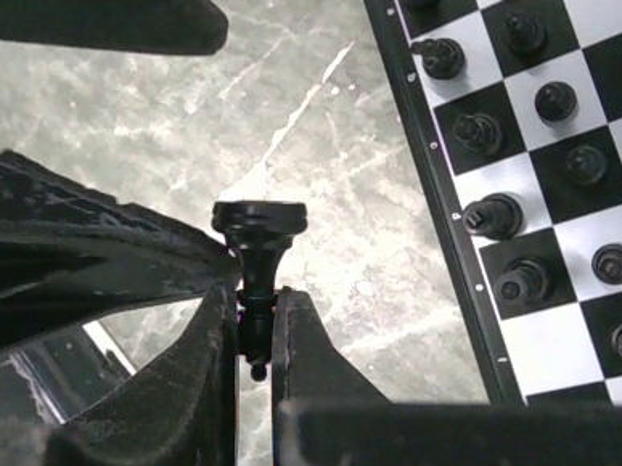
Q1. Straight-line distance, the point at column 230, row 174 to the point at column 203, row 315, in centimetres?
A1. 25.0 centimetres

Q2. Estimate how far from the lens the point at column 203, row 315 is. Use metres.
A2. 0.123 metres

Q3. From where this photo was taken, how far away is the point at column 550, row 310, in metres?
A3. 0.283 metres

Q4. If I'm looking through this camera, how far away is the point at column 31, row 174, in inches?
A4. 4.4 inches

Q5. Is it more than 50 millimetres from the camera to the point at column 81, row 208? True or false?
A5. true

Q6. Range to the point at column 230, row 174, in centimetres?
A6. 36.7 centimetres

